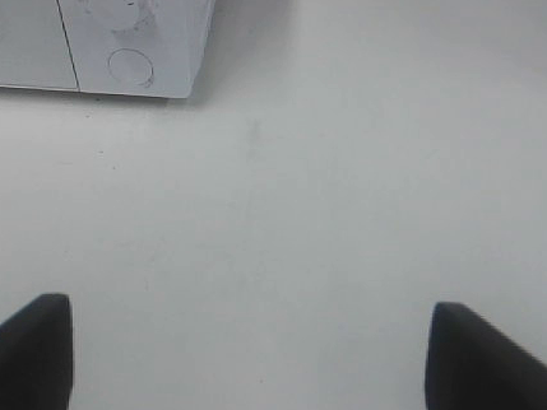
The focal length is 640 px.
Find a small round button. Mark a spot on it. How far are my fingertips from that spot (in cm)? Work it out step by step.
Where the fingertips would meet: at (258, 343), depth ≈ 12.0 cm
Small round button: at (130, 66), depth ≈ 49.4 cm
Ahead = object depth − fingertip depth = 49.4 − 12.0 = 37.4 cm
Right of the fingertips ≈ -9.8 cm
Down from the fingertips ≈ -11.7 cm
Total distance = √(ahead² + right² + down²) = √(37.4² + (-9.8)² + (-11.7)²) = 40.4 cm
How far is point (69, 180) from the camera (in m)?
0.48
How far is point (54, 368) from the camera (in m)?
0.11
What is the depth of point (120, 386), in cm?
36.8
